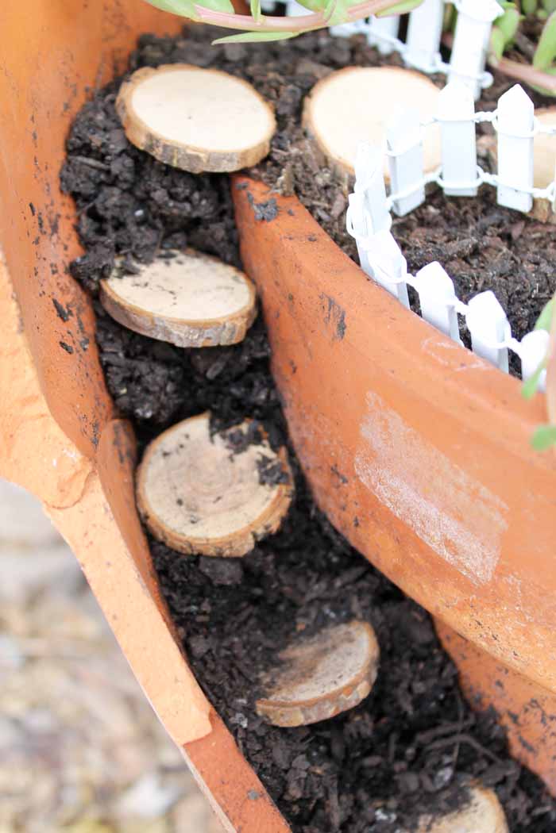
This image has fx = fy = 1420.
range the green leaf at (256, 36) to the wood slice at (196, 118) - 2.9 centimeters
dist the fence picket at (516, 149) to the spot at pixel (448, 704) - 14.3 centimeters
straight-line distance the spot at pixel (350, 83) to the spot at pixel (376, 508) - 11.9 centimeters
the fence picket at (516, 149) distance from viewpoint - 35.3 centimeters
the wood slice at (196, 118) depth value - 36.5 centimeters
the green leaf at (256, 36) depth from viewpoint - 34.7 centimeters
